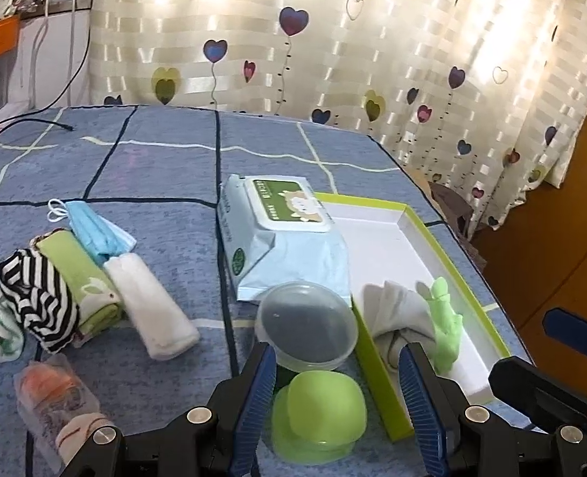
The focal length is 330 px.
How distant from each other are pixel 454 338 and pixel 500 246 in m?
0.92

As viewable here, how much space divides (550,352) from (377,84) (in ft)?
3.20

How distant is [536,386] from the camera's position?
3.36 inches

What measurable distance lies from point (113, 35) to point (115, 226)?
436 millimetres

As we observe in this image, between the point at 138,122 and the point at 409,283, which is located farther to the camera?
the point at 138,122

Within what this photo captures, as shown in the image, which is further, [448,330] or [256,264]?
[448,330]

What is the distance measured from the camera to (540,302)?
843 mm

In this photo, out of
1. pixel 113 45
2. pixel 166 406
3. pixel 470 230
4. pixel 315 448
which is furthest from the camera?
pixel 470 230

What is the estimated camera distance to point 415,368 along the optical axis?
3.73 inches

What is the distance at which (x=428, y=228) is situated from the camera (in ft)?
1.50

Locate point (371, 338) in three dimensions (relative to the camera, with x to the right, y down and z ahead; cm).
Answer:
(6.1, 7.9, 24.7)

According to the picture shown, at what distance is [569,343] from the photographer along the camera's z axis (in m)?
0.13

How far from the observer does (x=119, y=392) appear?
194 mm

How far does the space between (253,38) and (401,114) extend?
39.1 centimetres

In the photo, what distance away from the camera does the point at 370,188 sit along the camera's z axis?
19.98 inches

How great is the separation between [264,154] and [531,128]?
0.81m

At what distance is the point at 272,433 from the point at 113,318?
0.481 feet

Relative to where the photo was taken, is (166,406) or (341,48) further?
(341,48)

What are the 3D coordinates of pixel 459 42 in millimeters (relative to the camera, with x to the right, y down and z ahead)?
(405, -519, 668)

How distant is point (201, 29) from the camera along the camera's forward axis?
1.683ft

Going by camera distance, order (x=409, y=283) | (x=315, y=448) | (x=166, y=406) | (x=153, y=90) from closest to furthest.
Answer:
1. (x=315, y=448)
2. (x=166, y=406)
3. (x=409, y=283)
4. (x=153, y=90)

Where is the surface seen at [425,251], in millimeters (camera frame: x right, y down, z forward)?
(167, 16, 399)

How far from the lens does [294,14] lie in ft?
1.90
